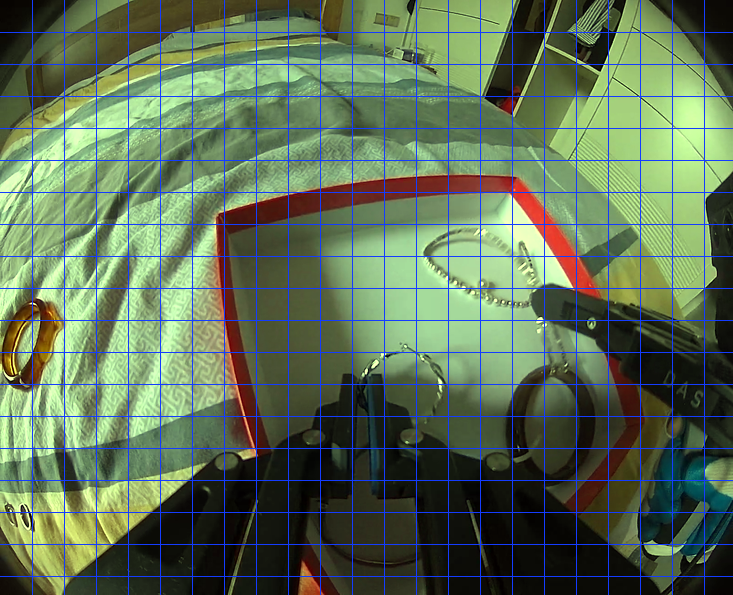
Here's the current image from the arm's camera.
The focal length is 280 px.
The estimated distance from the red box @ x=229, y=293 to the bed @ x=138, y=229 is thirteen centimetres.
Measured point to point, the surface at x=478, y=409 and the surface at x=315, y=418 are nine centimetres apart.
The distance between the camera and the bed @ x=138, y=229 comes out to sixteen centimetres.
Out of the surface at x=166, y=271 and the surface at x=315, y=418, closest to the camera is the surface at x=315, y=418.
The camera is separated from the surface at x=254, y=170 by eighteen centimetres.
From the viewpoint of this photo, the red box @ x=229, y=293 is eleven centimetres away.
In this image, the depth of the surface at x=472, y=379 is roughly fourteen centimetres.
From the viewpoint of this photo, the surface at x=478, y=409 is thirteen centimetres away.
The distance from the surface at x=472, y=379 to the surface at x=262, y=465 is eleven centimetres.
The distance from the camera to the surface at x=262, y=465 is seven centimetres.
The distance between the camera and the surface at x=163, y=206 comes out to seventeen centimetres.
